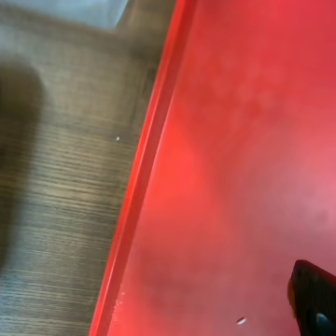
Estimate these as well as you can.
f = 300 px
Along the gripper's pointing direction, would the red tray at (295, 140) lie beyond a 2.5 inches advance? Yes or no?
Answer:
yes
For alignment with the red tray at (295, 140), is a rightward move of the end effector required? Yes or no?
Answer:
yes
